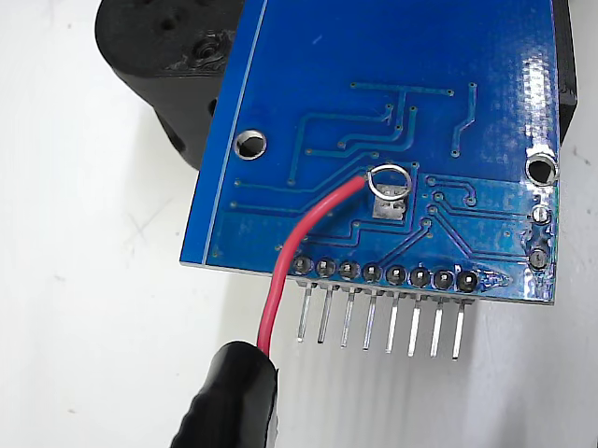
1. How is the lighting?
The scene is brightly lit, with some glare on the right side of the board.
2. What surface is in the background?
A plain white surface
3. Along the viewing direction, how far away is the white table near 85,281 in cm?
23.7
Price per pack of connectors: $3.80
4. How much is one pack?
One pack of connectors costs $3.80.
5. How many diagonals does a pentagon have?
A pentagon has five diagonals.
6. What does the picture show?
A blue circuit board with a row of metal pins rests against black parts, while a red wire with a looped bare end, held in a black tip, touches it.
